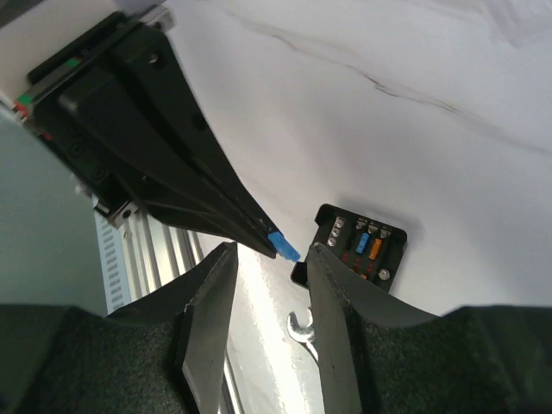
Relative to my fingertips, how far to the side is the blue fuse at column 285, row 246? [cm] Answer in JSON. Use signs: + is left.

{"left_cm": -0.9}

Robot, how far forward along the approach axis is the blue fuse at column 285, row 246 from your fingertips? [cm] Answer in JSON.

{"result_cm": 1.8}

